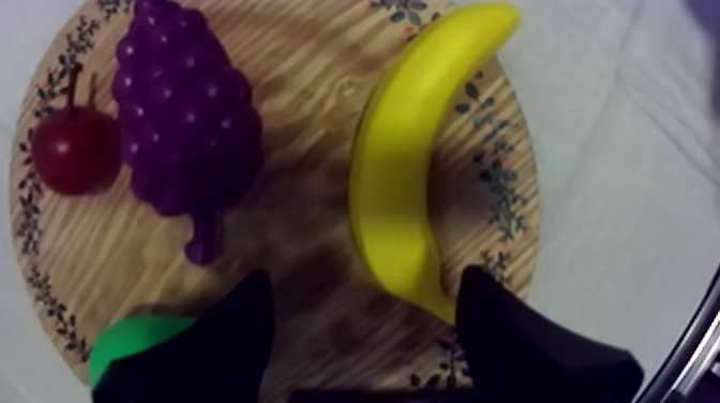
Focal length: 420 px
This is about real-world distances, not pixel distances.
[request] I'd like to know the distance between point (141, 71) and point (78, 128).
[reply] 5.7cm
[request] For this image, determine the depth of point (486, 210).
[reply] 20.8cm
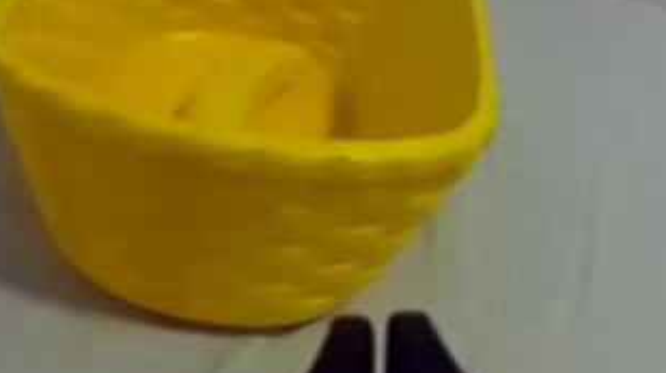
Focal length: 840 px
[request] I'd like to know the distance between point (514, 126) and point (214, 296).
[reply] 26.4cm
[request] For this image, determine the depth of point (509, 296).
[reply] 40.8cm
